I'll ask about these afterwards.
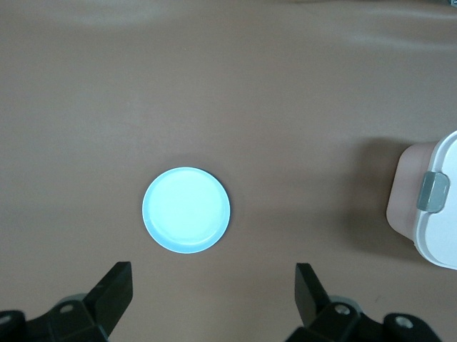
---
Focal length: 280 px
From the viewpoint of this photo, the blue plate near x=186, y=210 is 60 centimeters away.
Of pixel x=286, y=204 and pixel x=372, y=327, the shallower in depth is pixel x=372, y=327.
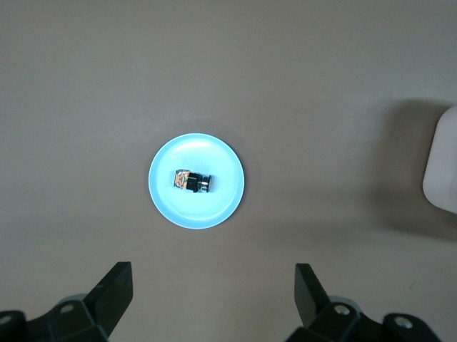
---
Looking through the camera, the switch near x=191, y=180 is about 52 centimeters away.
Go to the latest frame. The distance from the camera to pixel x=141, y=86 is 54 centimeters.
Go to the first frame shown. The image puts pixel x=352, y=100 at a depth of 59 centimeters.
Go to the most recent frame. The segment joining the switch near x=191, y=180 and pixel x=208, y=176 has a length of 3 centimeters.
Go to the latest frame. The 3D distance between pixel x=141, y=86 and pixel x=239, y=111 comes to 20 centimeters.
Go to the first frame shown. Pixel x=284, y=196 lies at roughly 60 centimeters from the camera.
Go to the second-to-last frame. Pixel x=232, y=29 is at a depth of 57 centimeters.
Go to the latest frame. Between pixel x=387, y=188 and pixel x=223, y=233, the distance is 33 centimeters.
